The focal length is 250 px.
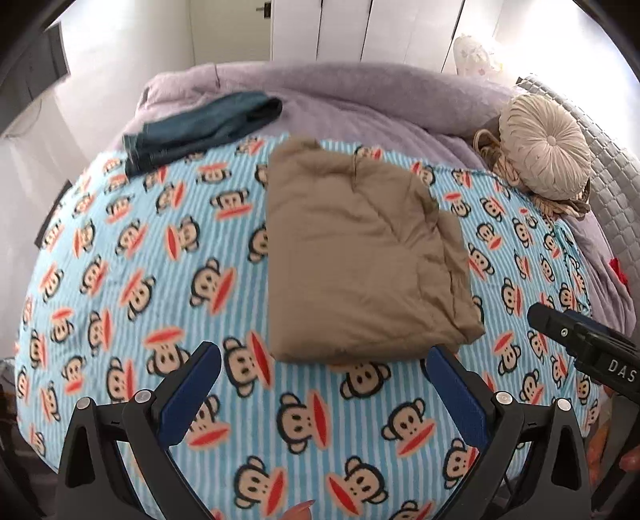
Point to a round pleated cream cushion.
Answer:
(544,148)

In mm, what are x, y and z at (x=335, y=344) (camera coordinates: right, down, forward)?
(15, 73, 237)

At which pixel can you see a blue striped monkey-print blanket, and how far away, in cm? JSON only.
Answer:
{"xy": [160, 288], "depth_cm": 31.8}

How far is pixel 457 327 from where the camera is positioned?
244 millimetres

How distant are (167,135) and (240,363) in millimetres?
554

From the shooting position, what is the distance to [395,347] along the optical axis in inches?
9.43

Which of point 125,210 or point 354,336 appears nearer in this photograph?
point 354,336

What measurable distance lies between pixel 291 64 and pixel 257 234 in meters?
0.631

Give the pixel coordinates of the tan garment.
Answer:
[360, 256]

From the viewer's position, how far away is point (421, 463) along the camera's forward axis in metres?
0.229

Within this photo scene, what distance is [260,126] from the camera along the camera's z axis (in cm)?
54.8

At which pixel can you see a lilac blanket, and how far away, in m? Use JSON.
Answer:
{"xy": [360, 92], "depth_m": 0.596}

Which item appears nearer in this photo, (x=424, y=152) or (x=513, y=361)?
(x=513, y=361)

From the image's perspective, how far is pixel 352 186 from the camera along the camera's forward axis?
0.335 m

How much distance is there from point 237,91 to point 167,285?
62.6 centimetres

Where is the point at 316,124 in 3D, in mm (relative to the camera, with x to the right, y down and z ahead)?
(-11, -395, 580)

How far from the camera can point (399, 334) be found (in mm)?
238

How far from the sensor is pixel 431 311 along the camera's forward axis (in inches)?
9.91

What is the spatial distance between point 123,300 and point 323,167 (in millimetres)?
380

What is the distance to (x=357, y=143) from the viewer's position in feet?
1.829

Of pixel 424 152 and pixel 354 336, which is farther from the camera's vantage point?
pixel 424 152

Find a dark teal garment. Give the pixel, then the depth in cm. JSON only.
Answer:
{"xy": [200, 128], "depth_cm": 47.6}
